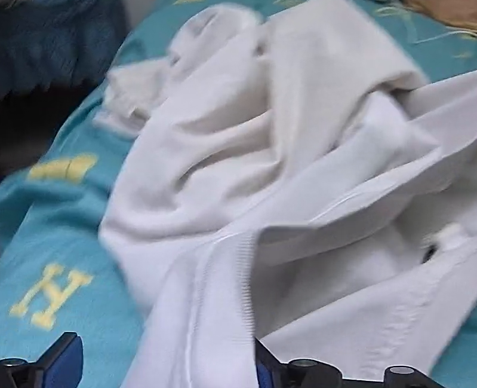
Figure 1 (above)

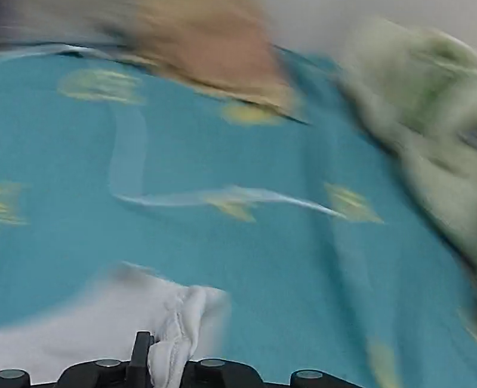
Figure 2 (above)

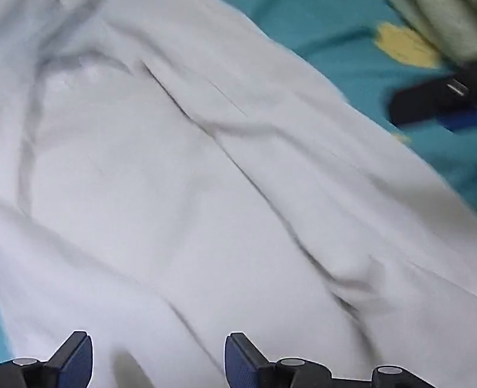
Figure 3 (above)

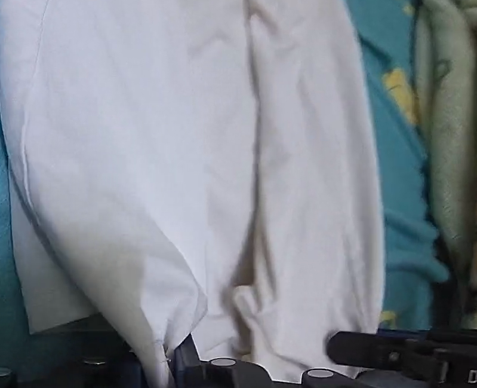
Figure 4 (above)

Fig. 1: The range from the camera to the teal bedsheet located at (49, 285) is 26.4 centimetres.
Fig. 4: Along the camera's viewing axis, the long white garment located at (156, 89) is 20.6 centimetres out.
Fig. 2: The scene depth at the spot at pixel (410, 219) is 41.0 centimetres.
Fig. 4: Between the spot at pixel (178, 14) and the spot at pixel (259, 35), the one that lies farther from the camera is the spot at pixel (259, 35).
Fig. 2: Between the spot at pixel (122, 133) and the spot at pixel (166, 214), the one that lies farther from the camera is the spot at pixel (122, 133).
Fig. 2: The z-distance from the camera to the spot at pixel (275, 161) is 38.9 centimetres.
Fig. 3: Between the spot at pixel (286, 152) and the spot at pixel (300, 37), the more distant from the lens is the spot at pixel (300, 37).
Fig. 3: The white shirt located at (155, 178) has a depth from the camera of 28.0 centimetres.
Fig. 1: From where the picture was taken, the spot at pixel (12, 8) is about 78.2 centimetres away.
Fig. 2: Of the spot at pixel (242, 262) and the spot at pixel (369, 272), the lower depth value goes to the spot at pixel (242, 262).
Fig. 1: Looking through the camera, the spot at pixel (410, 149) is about 20.7 centimetres away.
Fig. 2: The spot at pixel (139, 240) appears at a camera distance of 24.9 centimetres.
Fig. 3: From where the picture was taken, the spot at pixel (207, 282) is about 24.1 centimetres away.
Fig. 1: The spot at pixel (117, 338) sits 22.9 centimetres from the camera.
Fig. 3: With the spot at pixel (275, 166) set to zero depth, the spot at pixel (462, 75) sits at -10.9 centimetres.
